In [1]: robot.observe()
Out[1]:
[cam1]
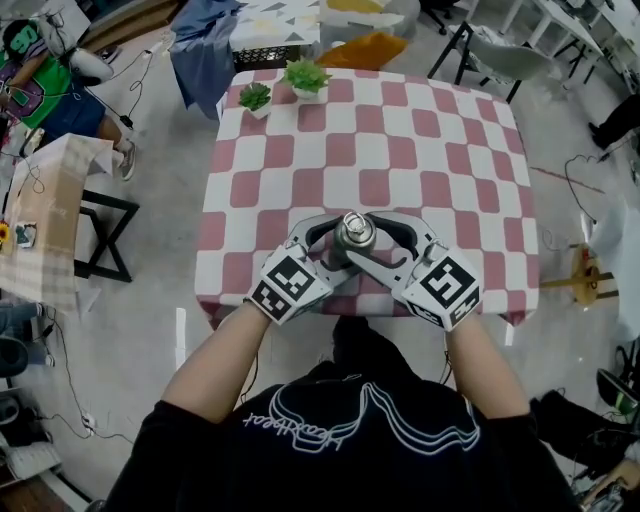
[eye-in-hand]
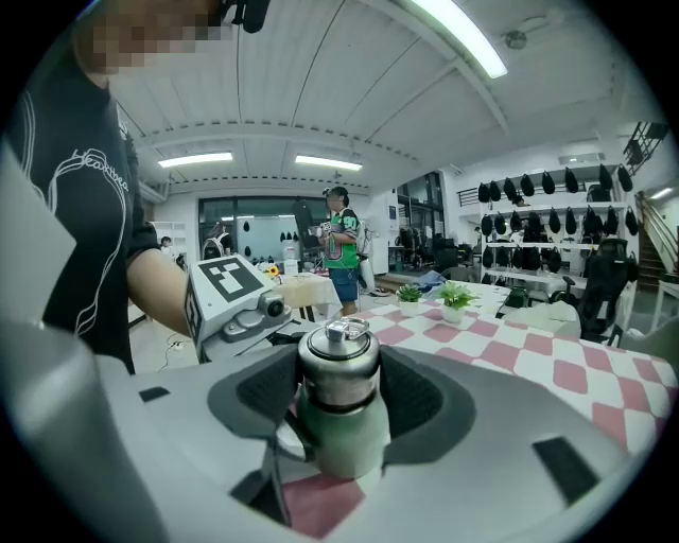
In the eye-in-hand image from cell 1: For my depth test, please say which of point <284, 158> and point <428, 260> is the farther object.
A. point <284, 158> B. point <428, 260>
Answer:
B. point <428, 260>
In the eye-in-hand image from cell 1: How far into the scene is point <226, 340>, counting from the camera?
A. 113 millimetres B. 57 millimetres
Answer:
A. 113 millimetres
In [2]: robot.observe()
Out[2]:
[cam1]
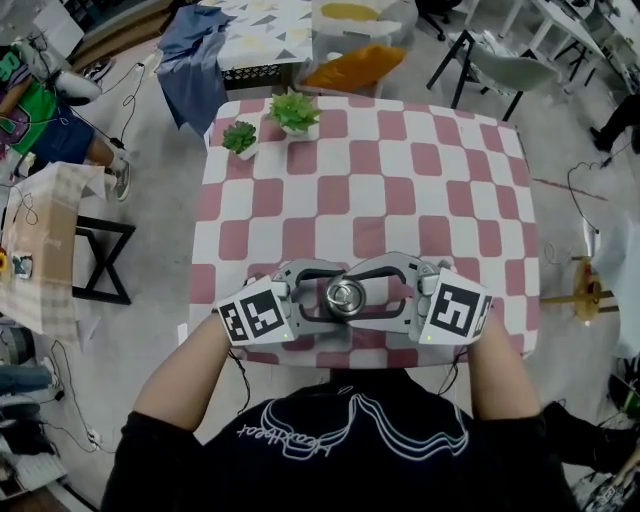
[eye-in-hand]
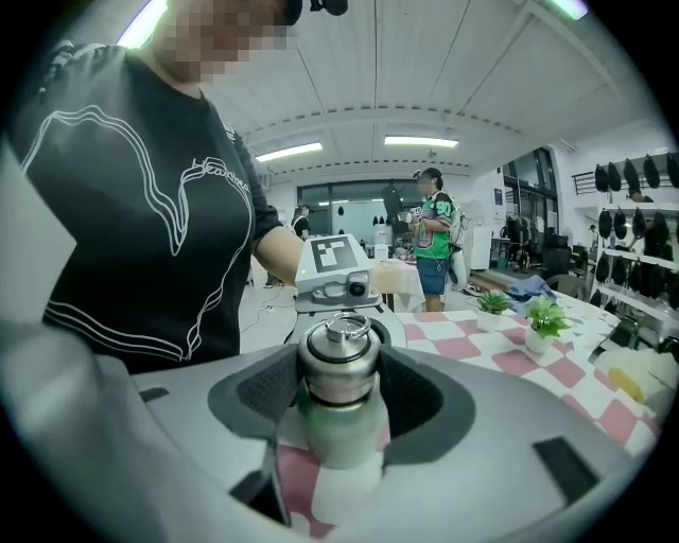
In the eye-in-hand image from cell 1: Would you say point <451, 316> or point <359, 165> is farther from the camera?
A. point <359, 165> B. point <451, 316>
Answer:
A. point <359, 165>
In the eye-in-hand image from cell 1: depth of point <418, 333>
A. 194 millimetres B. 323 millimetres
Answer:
B. 323 millimetres
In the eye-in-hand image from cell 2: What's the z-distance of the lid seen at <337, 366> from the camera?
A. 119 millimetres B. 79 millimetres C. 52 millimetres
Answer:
B. 79 millimetres
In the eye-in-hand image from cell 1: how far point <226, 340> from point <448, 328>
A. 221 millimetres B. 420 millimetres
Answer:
B. 420 millimetres
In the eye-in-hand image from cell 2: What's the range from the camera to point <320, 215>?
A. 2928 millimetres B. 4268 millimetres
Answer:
B. 4268 millimetres
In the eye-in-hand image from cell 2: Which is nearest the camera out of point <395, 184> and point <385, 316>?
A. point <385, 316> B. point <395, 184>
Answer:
A. point <385, 316>
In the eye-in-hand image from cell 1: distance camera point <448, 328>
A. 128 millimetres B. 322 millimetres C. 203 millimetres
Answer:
B. 322 millimetres
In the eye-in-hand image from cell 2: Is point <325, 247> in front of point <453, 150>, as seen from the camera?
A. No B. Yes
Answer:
B. Yes
